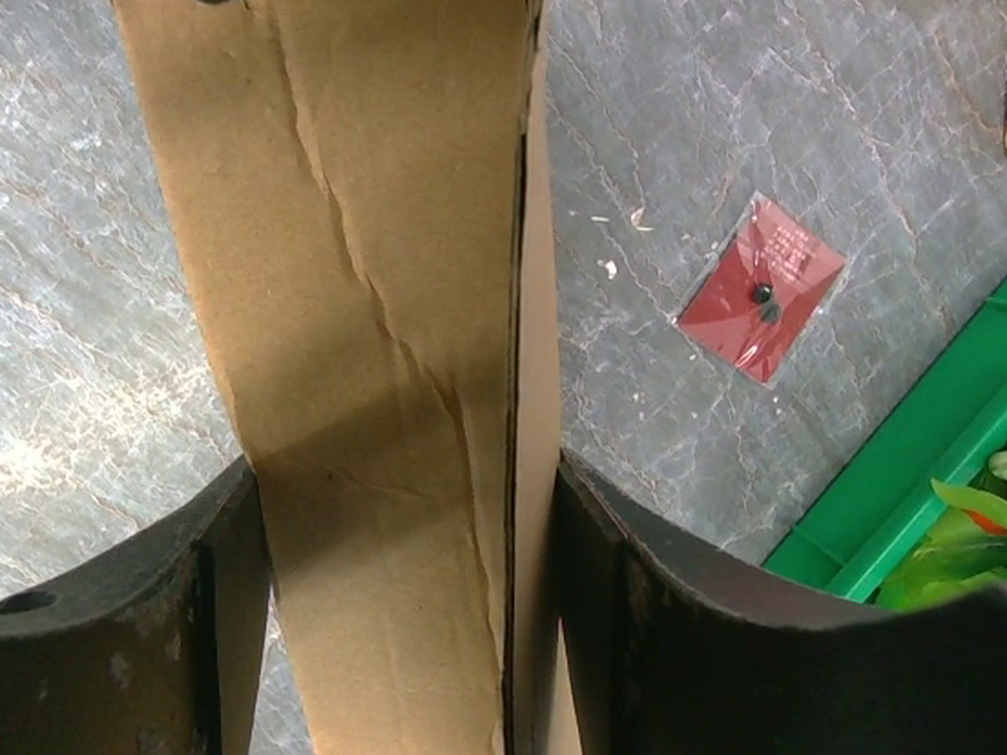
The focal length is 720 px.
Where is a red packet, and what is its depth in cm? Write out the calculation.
Location: (752, 307)
Edges: (721, 355), (802, 227)
Span in the image = √((802 - 721)² + (355 - 227)²) = 151 px
Actual span ≈ 6.8 cm
Distance from the camera = focal length × actual span / span in the image = 720 × 6.8 / 151 = 32.4 cm
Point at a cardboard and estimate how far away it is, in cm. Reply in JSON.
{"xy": [343, 115], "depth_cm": 11.2}
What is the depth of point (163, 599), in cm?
7.8
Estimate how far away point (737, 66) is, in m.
0.303
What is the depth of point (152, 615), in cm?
7.4
